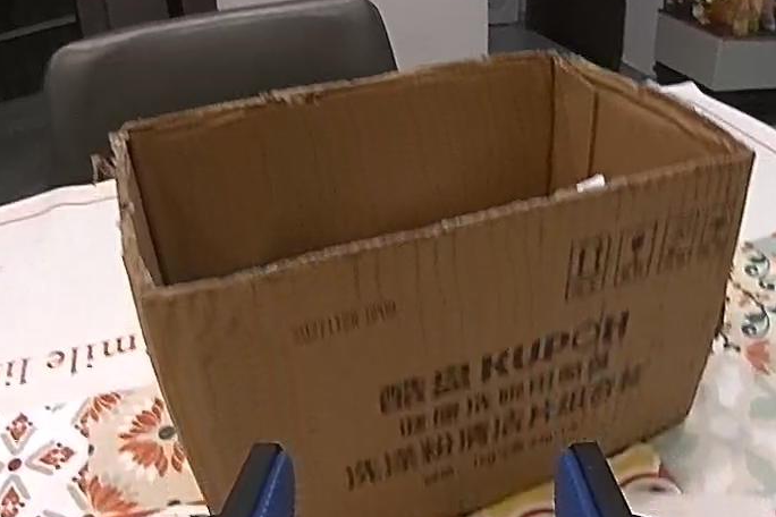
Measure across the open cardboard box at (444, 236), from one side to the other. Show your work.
True span: about 20.6 cm
Opposite edges: (408, 72), (502, 499)
Span in the image = sqrt((502 - 408)^2 + (499 - 72)^2) = 437 px
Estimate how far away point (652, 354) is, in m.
0.283
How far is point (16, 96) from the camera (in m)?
2.867
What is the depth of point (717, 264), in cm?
27.0
